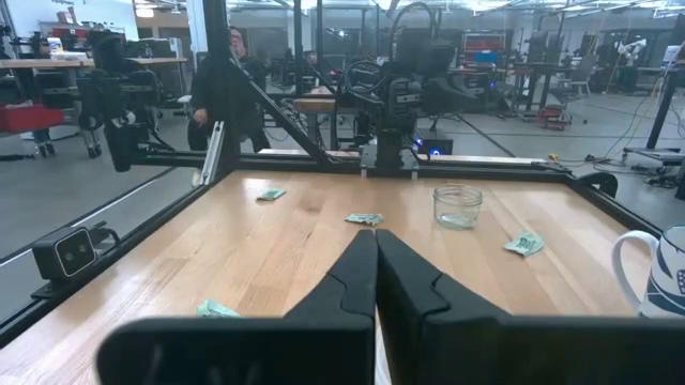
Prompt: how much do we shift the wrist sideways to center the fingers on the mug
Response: 24.9 cm to the right to line up with the mug.

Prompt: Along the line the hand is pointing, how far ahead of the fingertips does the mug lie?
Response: 13.5 cm from the fingertips.

